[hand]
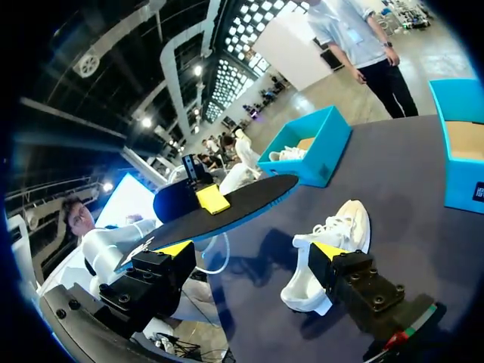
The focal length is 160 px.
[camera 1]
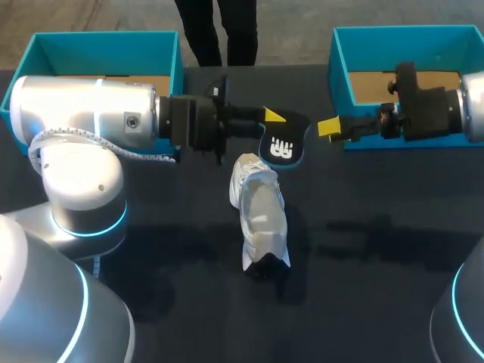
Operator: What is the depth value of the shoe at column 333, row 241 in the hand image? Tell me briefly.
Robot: 9.9 inches from the camera.
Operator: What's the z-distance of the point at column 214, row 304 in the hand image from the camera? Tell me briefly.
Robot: The depth is 21.6 inches.
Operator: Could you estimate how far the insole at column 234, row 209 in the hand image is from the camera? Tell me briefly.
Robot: I'd say 6.1 inches.
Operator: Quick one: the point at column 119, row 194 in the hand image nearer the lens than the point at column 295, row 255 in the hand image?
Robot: no
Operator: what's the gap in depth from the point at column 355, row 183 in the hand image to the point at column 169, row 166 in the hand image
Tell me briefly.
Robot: 235.5 inches farther.
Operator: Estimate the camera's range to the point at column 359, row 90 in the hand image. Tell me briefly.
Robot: It's about 82.8 inches away.
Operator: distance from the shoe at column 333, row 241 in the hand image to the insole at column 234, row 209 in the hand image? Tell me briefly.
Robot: It comes to 8.1 inches.
